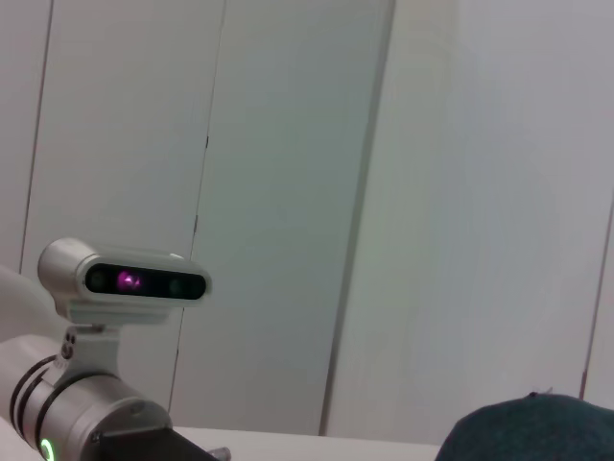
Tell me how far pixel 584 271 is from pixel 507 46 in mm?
328

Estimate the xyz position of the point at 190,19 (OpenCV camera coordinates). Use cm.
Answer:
(-25.1, -43.3, 119.1)

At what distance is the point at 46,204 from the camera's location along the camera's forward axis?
1199 millimetres

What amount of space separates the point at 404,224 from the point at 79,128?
68.7 cm

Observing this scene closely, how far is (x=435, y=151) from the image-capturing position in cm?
92.0

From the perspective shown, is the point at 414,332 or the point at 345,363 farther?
the point at 345,363

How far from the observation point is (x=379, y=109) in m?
1.19

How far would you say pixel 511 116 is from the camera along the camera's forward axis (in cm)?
72.5

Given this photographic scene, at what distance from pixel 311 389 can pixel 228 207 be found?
448 mm

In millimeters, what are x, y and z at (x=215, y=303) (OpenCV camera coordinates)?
(-215, 157, 1272)

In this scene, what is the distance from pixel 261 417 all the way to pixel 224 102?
27.50 inches

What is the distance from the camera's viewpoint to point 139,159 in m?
1.21

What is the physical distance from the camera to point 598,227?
561mm

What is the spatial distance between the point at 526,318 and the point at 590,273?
0.11 meters

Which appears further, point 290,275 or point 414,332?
point 290,275

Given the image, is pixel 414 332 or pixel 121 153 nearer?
pixel 414 332

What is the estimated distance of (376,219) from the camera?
3.689ft

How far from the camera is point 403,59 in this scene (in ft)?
3.60

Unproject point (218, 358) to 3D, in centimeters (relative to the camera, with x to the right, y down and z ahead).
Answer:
(-21.2, 28.0, 129.1)

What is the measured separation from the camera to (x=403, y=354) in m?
0.94

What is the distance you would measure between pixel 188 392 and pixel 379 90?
77.9 centimetres
